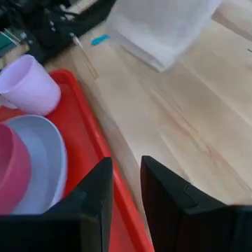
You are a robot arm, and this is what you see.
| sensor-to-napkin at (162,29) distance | 259 millimeters |
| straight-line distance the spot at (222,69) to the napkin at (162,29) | 121 millimeters |
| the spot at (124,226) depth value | 260 millimeters |
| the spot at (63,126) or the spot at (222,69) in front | The spot at (222,69) |
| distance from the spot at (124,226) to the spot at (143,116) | 154 millimeters |
